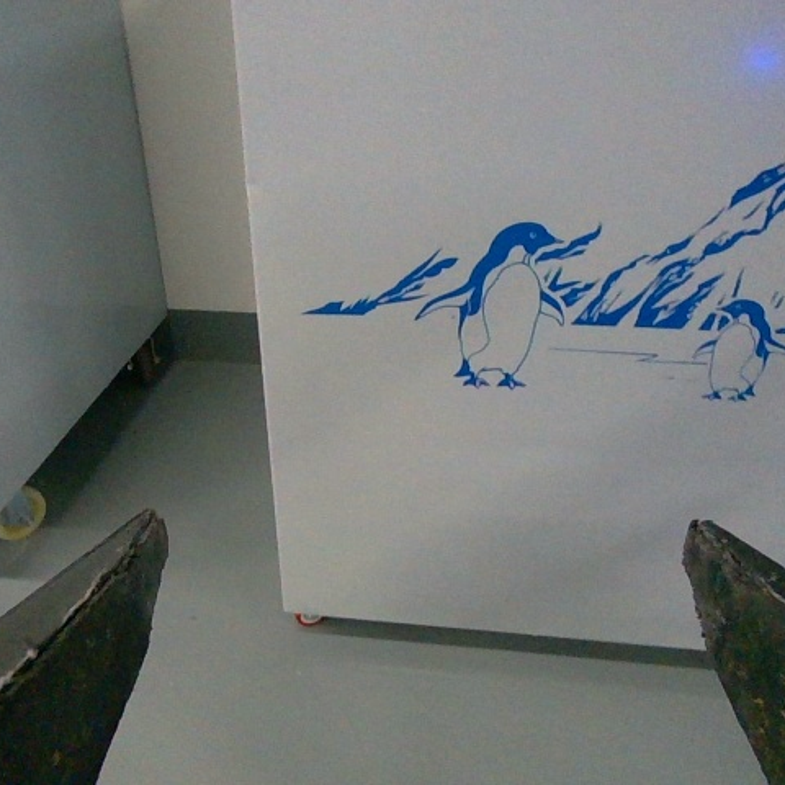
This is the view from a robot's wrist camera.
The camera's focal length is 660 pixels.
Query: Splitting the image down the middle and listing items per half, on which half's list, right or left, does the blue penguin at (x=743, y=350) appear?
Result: right
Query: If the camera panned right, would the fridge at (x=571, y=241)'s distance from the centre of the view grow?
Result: no
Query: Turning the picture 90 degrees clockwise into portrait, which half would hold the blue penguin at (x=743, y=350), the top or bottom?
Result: bottom
